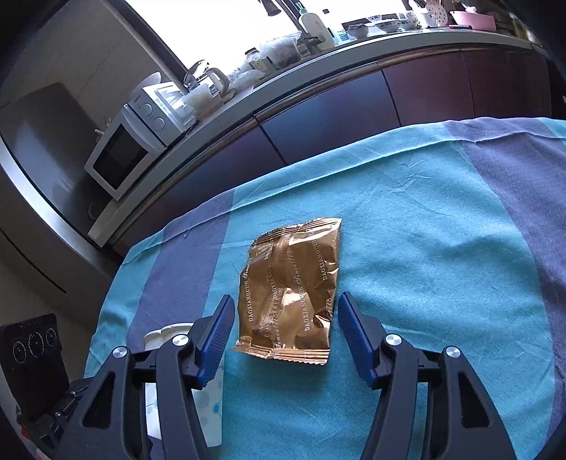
> Judging by depth only, is the spot at (359, 202) nearer to the viewer than the spot at (155, 132)?
yes
> From the camera, how far is the spot at (164, 349)?
67 millimeters
> Let me know the depth of the spot at (399, 98).
398 millimeters
> Which is farther out, the spot at (266, 403) or the spot at (358, 159)?
the spot at (358, 159)
